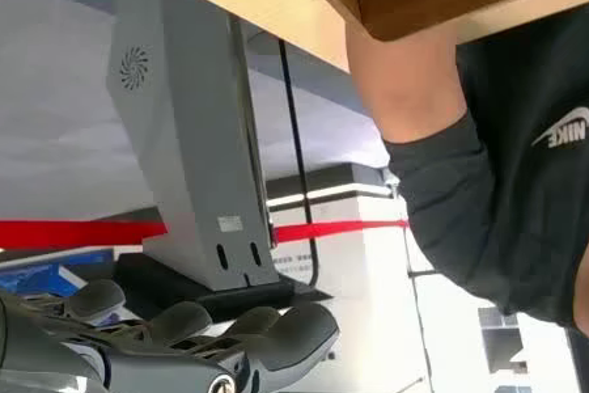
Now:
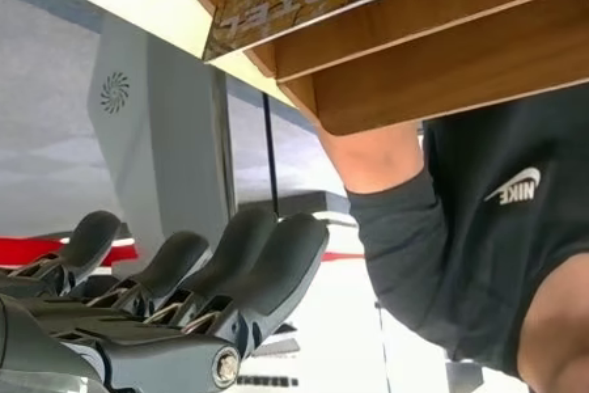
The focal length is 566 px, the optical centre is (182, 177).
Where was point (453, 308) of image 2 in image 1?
[503, 259]
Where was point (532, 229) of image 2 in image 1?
[584, 172]
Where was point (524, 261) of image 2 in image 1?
[576, 206]
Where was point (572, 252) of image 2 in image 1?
out of view
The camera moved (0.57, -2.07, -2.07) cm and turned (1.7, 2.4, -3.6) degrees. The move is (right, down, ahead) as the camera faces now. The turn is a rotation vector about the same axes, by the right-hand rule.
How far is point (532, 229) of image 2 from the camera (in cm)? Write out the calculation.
Same point in image 1: (584, 172)
Lens distortion: small
With the camera's turn undone = (584, 172) rotated by (-1.7, -2.4, 3.6) degrees = (549, 213)
Disparity in x = 549 - 532 = 17 px
Pixels from centre = 549 - 182 = 367 px
Depth = (focal length * move right - pixels from centre * move ahead) / disparity = (566 * 0.57 - 367 * (-2.07)) / 17 = (322.62 - (-759.69)) / 17 = 1082.31 / 17 = 63.7 cm
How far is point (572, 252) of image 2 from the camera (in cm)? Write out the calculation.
Same point in image 1: out of view, so can't triangulate
Depth by eye ~ 64.1 cm
